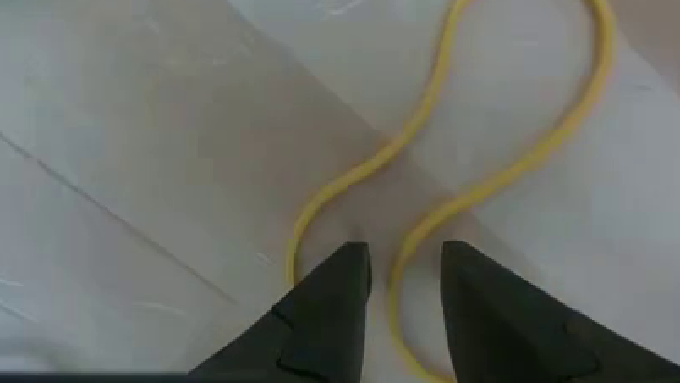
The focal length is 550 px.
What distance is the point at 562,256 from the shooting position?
0.372 ft

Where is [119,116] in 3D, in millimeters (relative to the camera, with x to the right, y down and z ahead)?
(-39, -13, 97)

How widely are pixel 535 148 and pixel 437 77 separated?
0.081ft

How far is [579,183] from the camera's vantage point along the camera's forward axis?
10.9cm

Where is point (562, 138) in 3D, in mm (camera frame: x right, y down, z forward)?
(43, -10, 105)

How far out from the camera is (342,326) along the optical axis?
7.1 centimetres

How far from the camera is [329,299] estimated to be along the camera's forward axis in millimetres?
79

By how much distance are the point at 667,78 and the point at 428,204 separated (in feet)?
0.172

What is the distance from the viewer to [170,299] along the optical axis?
0.109 metres

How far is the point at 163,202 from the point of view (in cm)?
10.3

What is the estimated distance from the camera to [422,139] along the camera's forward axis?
103 millimetres

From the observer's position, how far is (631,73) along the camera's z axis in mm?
103

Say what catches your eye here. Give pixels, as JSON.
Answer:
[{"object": "yellow band", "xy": [486, 182]}]

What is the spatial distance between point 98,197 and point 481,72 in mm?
74

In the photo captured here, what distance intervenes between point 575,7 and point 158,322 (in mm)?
100
